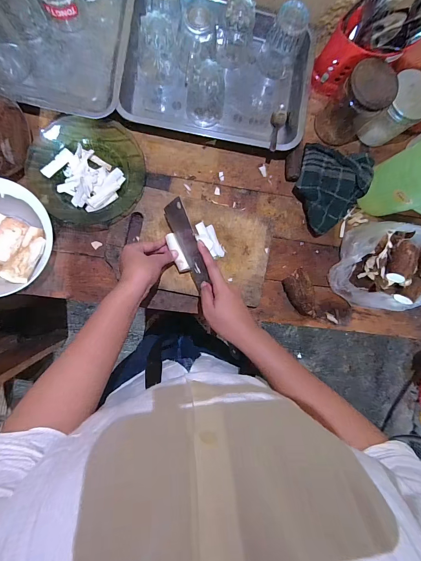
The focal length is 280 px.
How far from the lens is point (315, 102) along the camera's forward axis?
1.844 ft

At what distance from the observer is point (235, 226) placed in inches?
21.27

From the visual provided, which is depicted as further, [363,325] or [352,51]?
[363,325]

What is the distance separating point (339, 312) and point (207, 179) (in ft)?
1.243

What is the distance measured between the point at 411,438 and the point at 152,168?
5.413ft

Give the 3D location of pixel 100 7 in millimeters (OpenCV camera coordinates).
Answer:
(-202, -502, 514)

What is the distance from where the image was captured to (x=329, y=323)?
57.7 cm

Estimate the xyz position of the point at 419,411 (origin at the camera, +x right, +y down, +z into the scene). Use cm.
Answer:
(104.3, 65.6, 140.1)

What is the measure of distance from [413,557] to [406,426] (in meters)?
1.688

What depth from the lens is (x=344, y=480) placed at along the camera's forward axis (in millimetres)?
177

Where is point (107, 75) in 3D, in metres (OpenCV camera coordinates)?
(-0.189, -0.376, 0.512)

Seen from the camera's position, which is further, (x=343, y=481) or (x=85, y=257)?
(x=85, y=257)

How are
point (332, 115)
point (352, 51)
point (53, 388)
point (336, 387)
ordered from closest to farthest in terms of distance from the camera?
point (53, 388) < point (352, 51) < point (332, 115) < point (336, 387)

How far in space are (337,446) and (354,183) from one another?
18.77 inches

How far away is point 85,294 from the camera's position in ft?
1.725

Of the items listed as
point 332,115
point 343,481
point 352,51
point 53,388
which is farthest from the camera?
point 332,115

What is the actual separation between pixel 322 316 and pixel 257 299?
0.487 ft

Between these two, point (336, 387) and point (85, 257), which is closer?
point (85, 257)

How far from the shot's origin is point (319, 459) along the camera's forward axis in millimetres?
190

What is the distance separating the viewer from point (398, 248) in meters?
0.545

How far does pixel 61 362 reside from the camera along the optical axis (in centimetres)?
32.5

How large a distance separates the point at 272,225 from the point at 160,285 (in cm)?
24.6

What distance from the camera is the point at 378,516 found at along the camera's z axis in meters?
0.162
